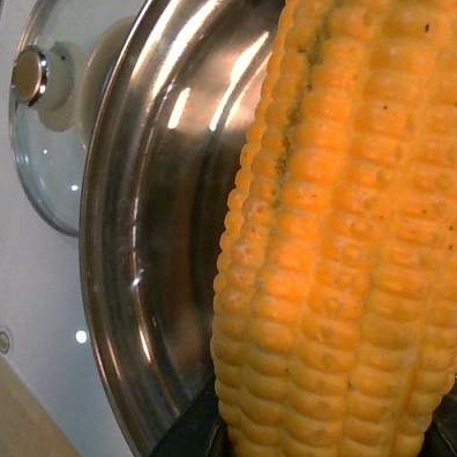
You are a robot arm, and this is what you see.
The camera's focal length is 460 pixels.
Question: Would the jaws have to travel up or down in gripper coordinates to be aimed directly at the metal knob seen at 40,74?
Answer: up

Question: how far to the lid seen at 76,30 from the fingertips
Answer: about 0.414 m

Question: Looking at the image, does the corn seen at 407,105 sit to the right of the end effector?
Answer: yes

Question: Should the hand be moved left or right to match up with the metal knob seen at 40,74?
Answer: left

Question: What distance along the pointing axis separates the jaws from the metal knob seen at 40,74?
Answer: about 0.278 m

